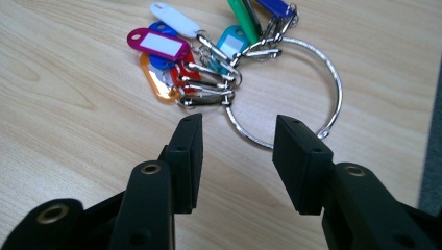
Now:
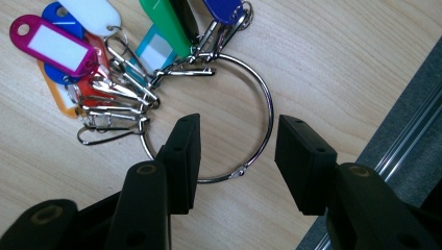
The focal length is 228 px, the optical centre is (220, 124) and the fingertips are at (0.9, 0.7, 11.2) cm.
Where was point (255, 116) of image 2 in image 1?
[321, 87]
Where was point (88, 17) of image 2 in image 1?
[180, 26]
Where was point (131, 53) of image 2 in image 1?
[214, 46]
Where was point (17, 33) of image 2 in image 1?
[132, 39]
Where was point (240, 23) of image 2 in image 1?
[290, 21]
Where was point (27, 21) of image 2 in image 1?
[139, 31]
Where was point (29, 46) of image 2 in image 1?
[141, 44]
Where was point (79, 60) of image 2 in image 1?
[176, 50]
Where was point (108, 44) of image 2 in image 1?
[193, 47]
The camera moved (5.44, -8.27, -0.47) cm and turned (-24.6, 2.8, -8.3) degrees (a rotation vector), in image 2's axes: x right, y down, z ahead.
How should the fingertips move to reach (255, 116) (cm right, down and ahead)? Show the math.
In image 1: (321, 87)
Lens distortion: small
Without the rotation = (321, 87) rotated by (24.6, -2.8, 8.3) degrees = (336, -8)
Disparity in y = -8 - 116 = -124 px
Pixels from centre = -8 - 124 = -132 px
Depth = (focal length · move down - pixels from centre · move ahead) / disparity = (228 · (-8.27) - (-132) · (-0.47)) / (-124) = (-1885.56 - 62.04) / (-124) = -1947.6 / (-124) = 15.7 cm
Right of the camera = (x - centre x) · depth / focal length = (255 - 220) · 15.7 / 228 = 2.4 cm
Down from the camera = (y - centre y) · depth / focal length = (116 - 124) · 15.7 / 228 = -0.6 cm
Offset = (right, down, depth) - fingertips = (2.4, -0.6, 15.7) - (0.9, 0.7, 11.2) = (1.5, -1.3, 4.5) cm
Would the fingertips close on that exact spot? no
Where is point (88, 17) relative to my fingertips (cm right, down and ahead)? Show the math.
In image 1: (180, 26)
Lens distortion: small
Without the rotation = (180, 26) rotated by (24.6, -2.8, 8.3) degrees = (180, -139)
Disparity in y = -139 - 17 = -156 px
Pixels from centre = -139 - 124 = -263 px
Depth = (focal length · move down - pixels from centre · move ahead) / disparity = (228 · (-8.27) - (-263) · (-0.47)) / (-156) = (-1885.56 - 123.61) / (-156) = -2009.17 / (-156) = 12.9 cm
Right of the camera ≈ -7.6 cm
Down from the camera ≈ -6.2 cm
Offset = (right, down, depth) - fingertips = (-7.6, -6.2, 12.9) - (0.9, 0.7, 11.2) = (-8.5, -6.9, 1.7) cm
Would the fingertips close on that exact spot? no
